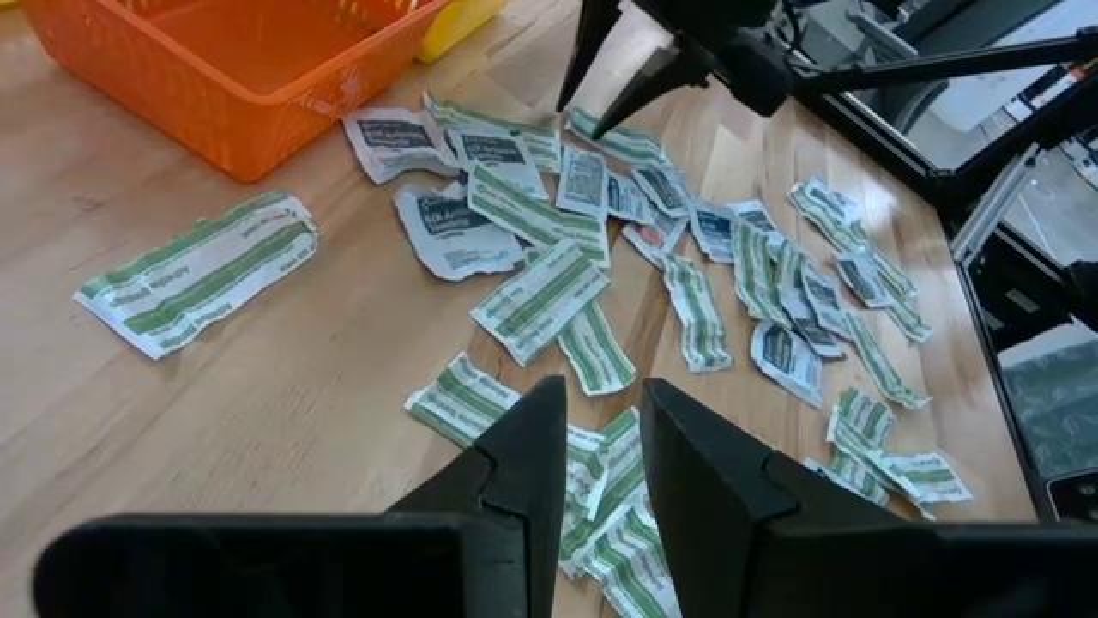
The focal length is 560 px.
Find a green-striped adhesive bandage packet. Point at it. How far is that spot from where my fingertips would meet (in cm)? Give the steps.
Where the fingertips would meet: pixel (604, 410), depth ~ 11.0 cm
Green-striped adhesive bandage packet: pixel (158, 299), depth ~ 19.2 cm
Forward = object depth - fingertip depth = 19.2 - 11.0 = 8.2 cm
Right of the fingertips ~ -14.8 cm
Down from the fingertips ~ -2.4 cm
Straight-line distance = sqrt(forward**2 + right**2 + down**2) = sqrt(8.2**2 + (-14.8)**2 + (-2.4)**2) = 17.1 cm
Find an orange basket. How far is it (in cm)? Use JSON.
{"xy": [258, 96], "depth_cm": 18.7}
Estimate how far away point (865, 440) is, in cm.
34.1
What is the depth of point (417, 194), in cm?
27.6
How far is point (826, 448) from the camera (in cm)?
31.9
